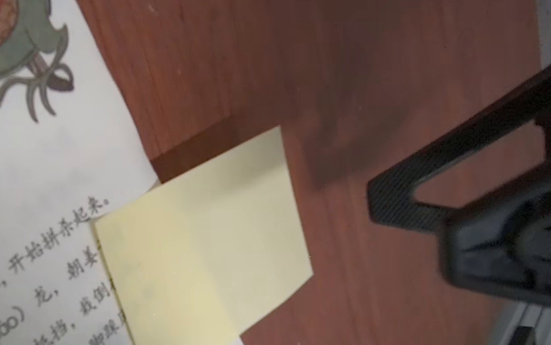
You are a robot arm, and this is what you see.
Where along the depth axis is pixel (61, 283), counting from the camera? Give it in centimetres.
9.4 centimetres from the camera.
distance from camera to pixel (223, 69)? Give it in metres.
0.153 metres or so.
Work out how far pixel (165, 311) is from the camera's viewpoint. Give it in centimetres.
Looks like 12.0 centimetres.
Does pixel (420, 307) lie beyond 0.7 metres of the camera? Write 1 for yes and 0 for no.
0
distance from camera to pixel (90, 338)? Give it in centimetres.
Pixel (90, 338) sits about 9.9 centimetres away.
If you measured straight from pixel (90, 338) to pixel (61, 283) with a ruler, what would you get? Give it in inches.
Just about 0.6 inches.
